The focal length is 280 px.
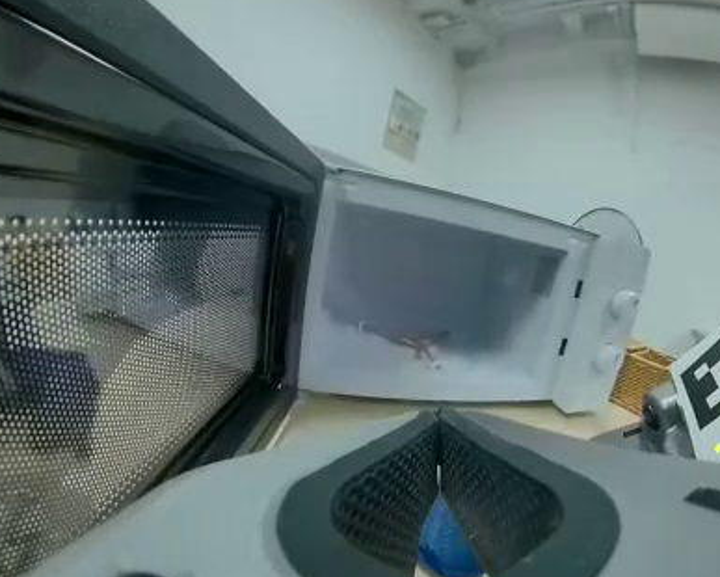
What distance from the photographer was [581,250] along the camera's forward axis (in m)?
0.275

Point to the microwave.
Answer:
[438, 309]

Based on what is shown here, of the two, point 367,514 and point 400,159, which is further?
point 400,159

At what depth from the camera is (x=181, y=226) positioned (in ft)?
0.385

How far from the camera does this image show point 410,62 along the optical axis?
204.9 cm

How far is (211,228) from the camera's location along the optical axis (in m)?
0.139

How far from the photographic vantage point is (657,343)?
1277 millimetres

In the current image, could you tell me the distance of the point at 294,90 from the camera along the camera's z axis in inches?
64.40

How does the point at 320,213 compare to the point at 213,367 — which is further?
the point at 320,213

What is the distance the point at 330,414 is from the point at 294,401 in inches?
1.67

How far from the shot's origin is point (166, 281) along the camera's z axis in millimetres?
117

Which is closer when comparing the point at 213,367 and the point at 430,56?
the point at 213,367

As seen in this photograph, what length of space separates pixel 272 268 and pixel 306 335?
0.093m

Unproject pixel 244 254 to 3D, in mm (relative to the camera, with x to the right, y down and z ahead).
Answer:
(-74, -21, 181)

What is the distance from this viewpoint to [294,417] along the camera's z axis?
28.8cm

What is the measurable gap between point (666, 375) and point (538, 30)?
3152 millimetres

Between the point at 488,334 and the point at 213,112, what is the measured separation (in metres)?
0.459

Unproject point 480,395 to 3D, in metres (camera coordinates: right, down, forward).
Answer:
(0.146, 0.137, 0.319)
